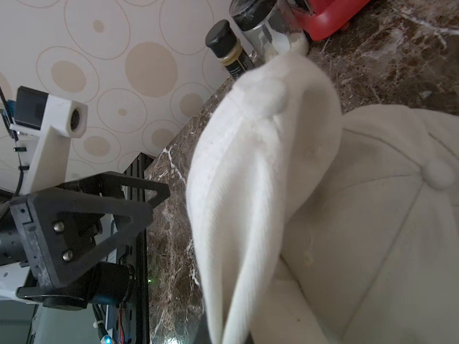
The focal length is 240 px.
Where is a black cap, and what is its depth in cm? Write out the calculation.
Location: (220, 40)
Edge pixels: (211, 27), (232, 49)
Apparent span = sqrt((232 - 211)^2 + (49 - 27)^2) = 30 px
Physical span ≈ 4.0 cm
Depth = focal length * physical span / apparent span = 240 * 4.0 / 30 = 32.0 cm
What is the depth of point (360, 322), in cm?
11.7
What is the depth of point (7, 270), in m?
0.323
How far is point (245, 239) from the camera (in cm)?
7.3
